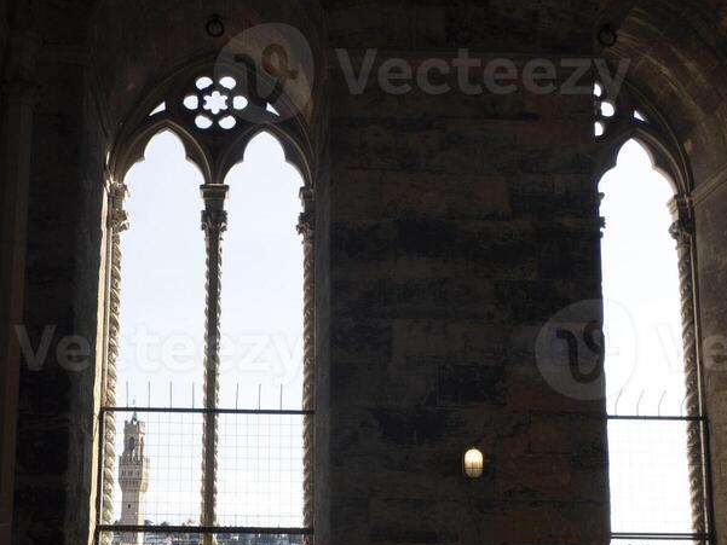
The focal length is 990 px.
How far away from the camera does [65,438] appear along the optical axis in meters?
4.66

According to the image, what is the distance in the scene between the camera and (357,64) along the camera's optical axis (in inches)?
207

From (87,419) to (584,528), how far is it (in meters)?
2.65

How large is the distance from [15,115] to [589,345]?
3021 millimetres

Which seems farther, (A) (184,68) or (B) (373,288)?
(A) (184,68)

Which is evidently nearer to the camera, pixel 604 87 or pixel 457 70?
pixel 457 70

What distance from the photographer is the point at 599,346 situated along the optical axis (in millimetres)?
4982

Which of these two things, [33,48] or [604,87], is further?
[604,87]

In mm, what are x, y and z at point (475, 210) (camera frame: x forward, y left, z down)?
(5094, -549, -295)

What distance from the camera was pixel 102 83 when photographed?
5.79 meters

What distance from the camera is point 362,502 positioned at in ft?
15.3

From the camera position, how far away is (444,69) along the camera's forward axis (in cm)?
529

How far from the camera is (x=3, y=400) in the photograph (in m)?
4.39

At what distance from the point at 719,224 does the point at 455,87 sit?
2703 mm

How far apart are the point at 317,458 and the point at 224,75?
3290mm

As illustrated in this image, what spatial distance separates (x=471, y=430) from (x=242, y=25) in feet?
11.0

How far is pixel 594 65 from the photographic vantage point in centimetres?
540

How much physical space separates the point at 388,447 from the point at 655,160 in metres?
3.84

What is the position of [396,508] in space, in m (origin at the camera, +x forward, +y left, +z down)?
(4.67, -0.16, 1.13)

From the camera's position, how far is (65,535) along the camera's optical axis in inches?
178

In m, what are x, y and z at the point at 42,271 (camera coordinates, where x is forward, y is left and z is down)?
(4.81, 1.60, -0.01)
